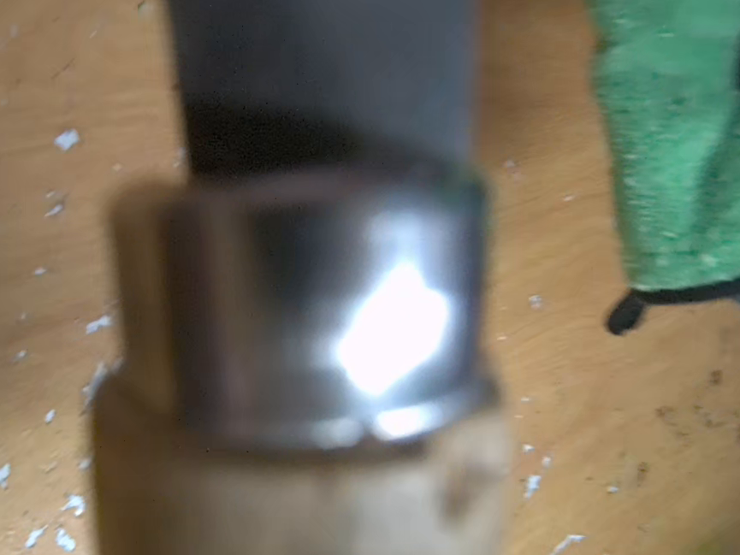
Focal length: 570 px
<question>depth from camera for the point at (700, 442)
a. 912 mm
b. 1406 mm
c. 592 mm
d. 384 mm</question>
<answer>d.</answer>
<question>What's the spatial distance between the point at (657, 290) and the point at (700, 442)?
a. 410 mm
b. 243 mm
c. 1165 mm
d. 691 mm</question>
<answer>b.</answer>
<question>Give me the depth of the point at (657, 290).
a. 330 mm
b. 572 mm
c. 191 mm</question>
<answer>c.</answer>
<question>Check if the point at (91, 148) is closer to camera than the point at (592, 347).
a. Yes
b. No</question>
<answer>a.</answer>
